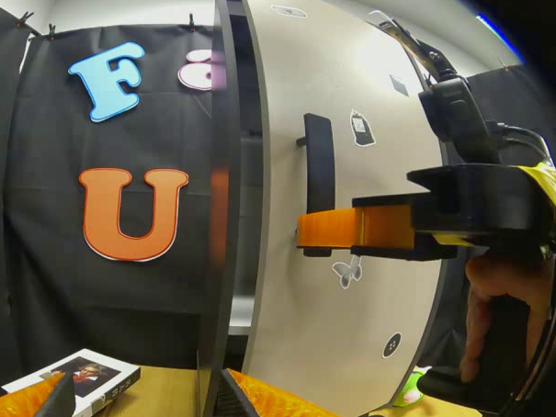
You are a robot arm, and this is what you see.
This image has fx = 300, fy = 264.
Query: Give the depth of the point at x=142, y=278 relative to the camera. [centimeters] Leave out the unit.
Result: 71.2
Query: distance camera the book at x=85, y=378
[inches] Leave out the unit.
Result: 14.7
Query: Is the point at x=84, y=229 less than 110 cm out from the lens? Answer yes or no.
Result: yes
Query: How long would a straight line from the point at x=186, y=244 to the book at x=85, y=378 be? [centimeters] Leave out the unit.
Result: 47.2
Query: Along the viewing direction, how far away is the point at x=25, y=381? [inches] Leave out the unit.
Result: 11.4
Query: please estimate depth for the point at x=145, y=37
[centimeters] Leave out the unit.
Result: 82.1
